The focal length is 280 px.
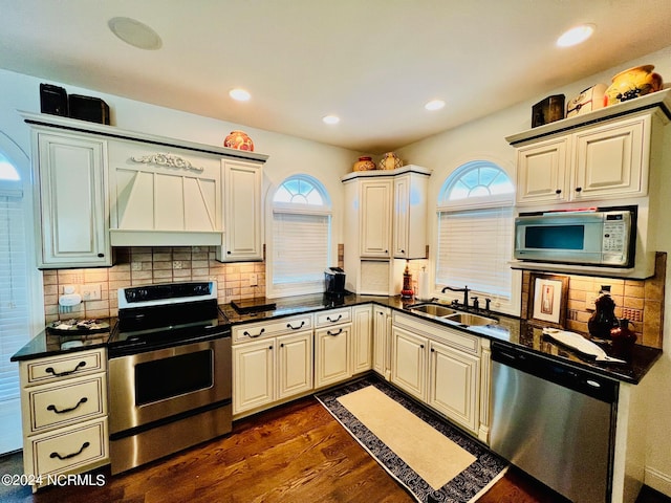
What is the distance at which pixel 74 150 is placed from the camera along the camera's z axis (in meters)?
2.05

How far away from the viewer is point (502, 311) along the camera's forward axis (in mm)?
2627

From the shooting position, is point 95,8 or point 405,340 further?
point 405,340

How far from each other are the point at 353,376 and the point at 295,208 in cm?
207

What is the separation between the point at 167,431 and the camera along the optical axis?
206 centimetres

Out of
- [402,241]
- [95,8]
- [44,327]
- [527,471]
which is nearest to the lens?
[95,8]

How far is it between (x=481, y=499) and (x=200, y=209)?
2967 mm

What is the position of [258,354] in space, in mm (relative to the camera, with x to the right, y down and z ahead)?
(-684, 917, 2482)

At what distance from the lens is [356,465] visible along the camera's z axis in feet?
6.61

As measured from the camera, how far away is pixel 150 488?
5.98 ft

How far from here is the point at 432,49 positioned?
1765 millimetres

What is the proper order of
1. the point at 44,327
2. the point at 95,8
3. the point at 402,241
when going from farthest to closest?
the point at 402,241
the point at 44,327
the point at 95,8

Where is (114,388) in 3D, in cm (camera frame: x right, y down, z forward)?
(-150, 93, 190)

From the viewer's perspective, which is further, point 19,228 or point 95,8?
point 19,228

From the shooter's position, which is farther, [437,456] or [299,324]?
[299,324]

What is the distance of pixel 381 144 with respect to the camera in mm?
3564

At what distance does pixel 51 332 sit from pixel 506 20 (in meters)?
3.56

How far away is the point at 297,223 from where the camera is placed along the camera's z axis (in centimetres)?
345

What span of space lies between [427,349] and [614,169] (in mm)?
1859

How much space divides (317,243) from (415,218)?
1.25 metres

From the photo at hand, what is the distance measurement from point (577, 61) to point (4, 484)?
469 centimetres

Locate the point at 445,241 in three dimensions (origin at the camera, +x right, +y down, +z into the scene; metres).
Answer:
(1.25, -0.11, 3.19)

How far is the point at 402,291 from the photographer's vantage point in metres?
3.38
